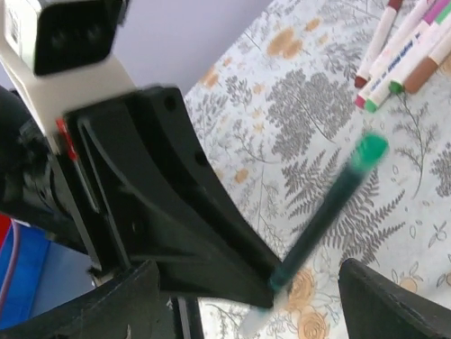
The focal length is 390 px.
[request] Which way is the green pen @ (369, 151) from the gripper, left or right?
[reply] Right.
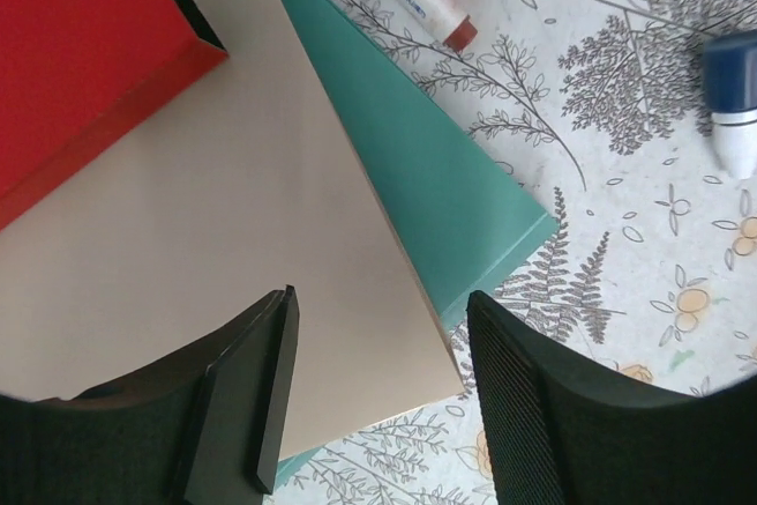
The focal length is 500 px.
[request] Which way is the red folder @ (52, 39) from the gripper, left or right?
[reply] Left.
